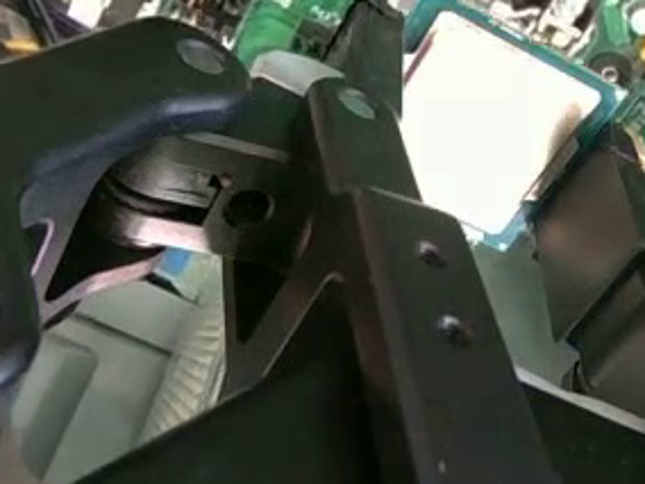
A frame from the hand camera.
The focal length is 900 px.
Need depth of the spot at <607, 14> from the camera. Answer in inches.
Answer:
8.4 inches
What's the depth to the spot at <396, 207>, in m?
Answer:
0.092 metres
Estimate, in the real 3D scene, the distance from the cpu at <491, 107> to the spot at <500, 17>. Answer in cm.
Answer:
7.6 centimetres
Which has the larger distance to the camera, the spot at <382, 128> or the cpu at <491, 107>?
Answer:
the cpu at <491, 107>
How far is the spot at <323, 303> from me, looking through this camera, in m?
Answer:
0.091 metres
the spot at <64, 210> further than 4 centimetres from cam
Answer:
yes
